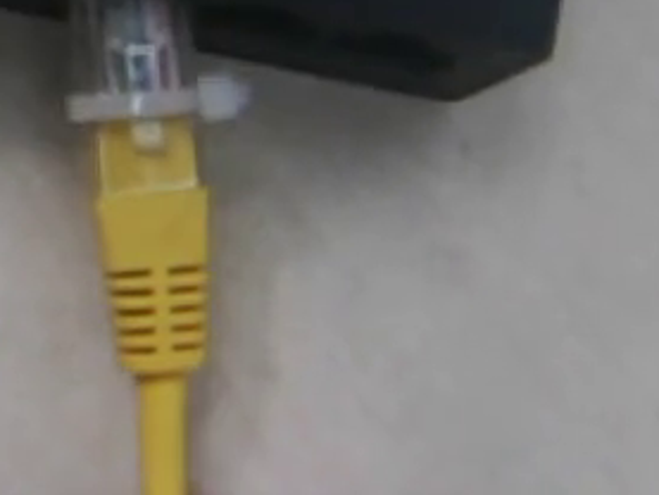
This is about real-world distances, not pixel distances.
(1) The spot at pixel (89,262) is how far from the spot at pixel (177,470)?
Solution: Approx. 2.7 centimeters
(2) What's the spatial distance between the spot at pixel (343,262) and the spot at pixel (498,486)?
Solution: Approx. 3.3 centimeters
(3) Please give distance of the spot at pixel (429,148) from the spot at pixel (591,20).
Solution: Approx. 2.6 centimeters
(4) the spot at pixel (177,470) or the spot at pixel (591,20) nearer to camera
Solution: The spot at pixel (177,470)
(5) From the camera, how far is the spot at pixel (343,262)?
Solution: Approx. 13.8 centimeters
(6) Quick sanity check: the spot at pixel (429,148) more than 6 centimeters out from the camera? Write 1 for yes and 0 for no.
Solution: 1
(7) What's the z-distance of the spot at pixel (536,251) from the camera?
Solution: Approx. 14.6 centimeters
